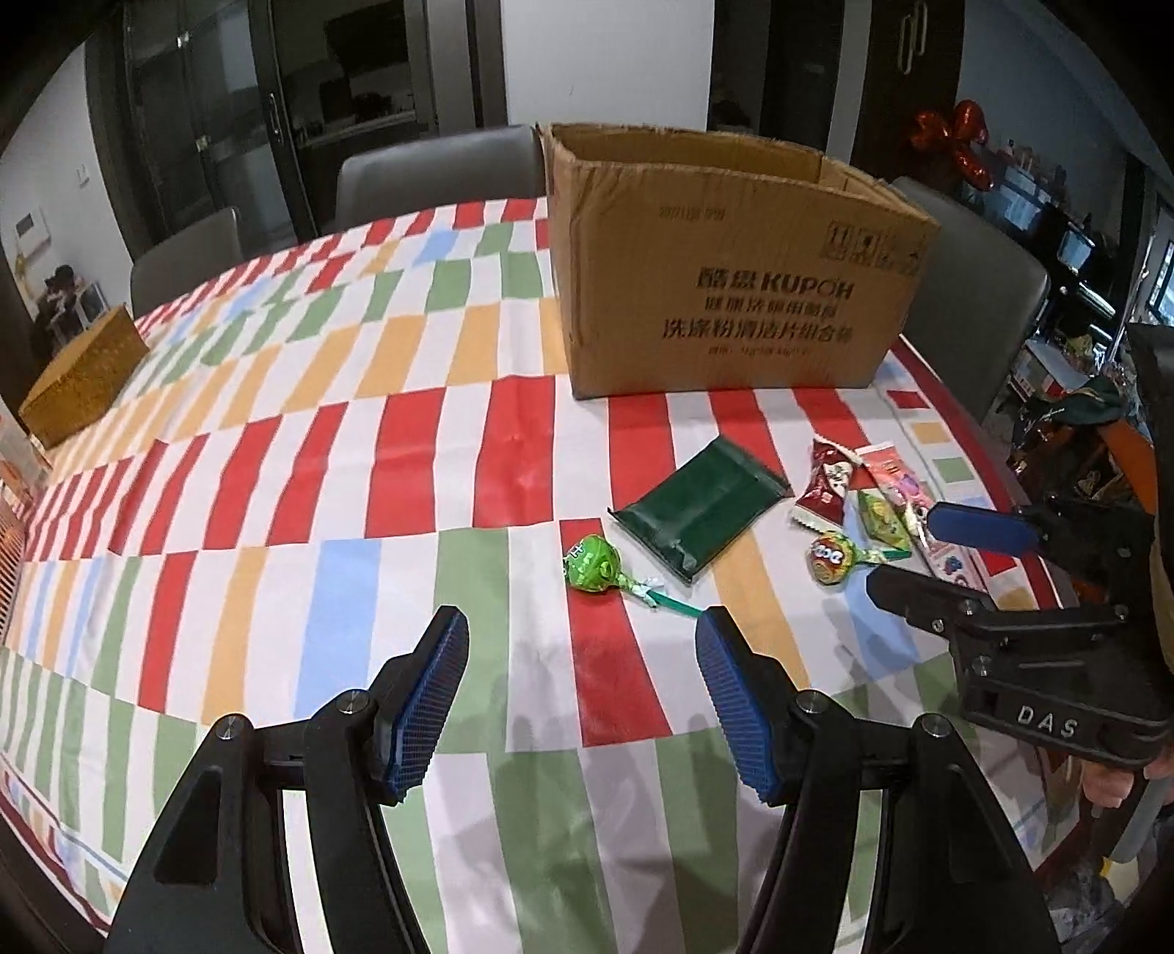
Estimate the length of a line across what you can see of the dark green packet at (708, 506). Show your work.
Actual size ≈ 4.6 cm
Endpoints: (676, 470), (735, 538)
Size in pixels = √((735 - 676)² + (538 - 470)²) = 90 px
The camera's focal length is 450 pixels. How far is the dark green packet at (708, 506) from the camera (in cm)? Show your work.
Depth = focal length · actual size / size in pixels = 450 · 4.6 / 90 = 23.0 cm
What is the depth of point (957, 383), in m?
0.51
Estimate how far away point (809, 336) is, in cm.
24.2
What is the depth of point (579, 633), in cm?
19.0
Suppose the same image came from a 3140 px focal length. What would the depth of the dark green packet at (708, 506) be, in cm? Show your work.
Depth = focal length · actual size / size in pixels = 3140 · 4.6 / 90 = 160.5 cm
